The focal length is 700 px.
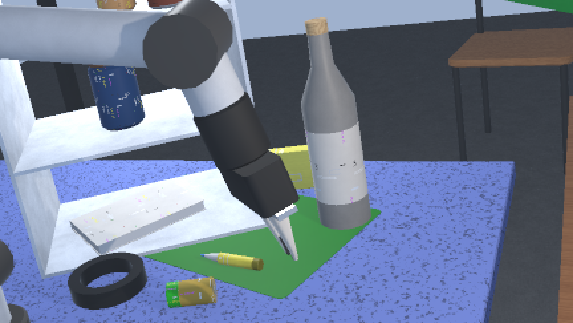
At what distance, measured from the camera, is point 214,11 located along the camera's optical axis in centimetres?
68.5

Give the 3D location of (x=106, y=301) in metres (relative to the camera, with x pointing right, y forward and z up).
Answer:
(-0.241, 0.925, -0.188)

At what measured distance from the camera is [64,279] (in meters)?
1.016

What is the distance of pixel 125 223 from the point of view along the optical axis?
110.4cm

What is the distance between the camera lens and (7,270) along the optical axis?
0.856 meters

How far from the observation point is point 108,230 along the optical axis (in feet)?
3.580

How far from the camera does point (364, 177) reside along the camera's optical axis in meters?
1.026

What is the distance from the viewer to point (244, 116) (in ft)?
2.268

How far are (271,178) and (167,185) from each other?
1.887 feet

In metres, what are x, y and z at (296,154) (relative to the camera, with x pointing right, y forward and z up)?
(0.015, 1.156, 0.011)

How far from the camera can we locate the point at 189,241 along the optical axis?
1.057 m

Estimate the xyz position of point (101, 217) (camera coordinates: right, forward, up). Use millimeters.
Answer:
(-308, 1141, -94)

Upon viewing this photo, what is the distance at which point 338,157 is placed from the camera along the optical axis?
0.991 meters

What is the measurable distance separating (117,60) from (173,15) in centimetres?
8.4
